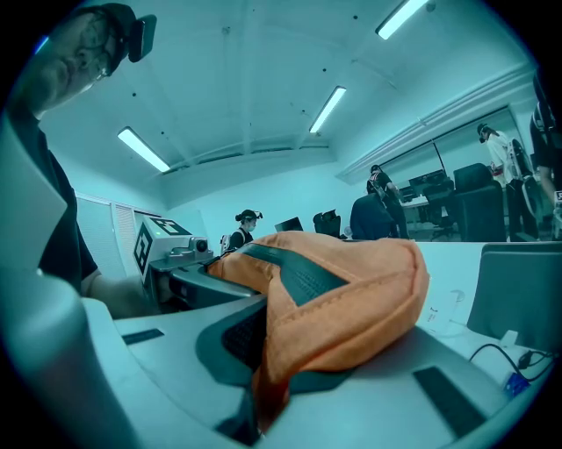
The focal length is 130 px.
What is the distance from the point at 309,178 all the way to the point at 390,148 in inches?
82.15

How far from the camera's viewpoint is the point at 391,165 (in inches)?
101.76

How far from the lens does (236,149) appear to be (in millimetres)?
3127

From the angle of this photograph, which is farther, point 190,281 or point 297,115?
point 297,115

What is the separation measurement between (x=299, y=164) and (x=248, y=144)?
58.09 inches

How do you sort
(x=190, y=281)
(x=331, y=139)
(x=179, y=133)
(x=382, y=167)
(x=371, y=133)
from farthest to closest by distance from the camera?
(x=331, y=139) > (x=382, y=167) > (x=371, y=133) > (x=179, y=133) > (x=190, y=281)

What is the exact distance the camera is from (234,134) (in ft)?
8.350

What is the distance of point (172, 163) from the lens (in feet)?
8.431

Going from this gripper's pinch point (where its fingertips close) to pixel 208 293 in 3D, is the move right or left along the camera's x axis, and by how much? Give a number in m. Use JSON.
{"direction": "left", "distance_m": 0.070}

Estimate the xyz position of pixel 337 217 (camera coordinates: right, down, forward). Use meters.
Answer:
(0.992, -0.172, 2.308)

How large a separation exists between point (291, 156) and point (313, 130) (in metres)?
1.181

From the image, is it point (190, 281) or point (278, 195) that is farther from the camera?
point (278, 195)

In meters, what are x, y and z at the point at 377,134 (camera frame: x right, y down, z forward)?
(2.137, -2.096, 2.275)

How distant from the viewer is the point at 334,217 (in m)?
2.260

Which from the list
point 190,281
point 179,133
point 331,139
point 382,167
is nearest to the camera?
point 190,281

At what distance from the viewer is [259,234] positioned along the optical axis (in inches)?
116.69

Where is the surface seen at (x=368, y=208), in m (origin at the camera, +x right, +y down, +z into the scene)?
(0.829, -0.178, 1.154)

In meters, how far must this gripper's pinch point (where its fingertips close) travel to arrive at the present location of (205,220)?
3.243

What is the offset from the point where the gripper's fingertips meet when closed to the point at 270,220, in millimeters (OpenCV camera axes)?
(-298, -190, 2949)

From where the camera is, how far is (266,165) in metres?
3.291

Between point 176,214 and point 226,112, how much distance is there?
2514mm

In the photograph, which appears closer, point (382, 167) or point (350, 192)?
point (382, 167)

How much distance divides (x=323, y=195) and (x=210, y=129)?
10.166 ft

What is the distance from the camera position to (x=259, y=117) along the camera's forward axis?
7.437ft

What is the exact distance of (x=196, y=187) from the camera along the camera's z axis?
2873 millimetres

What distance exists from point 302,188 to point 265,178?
98.2cm
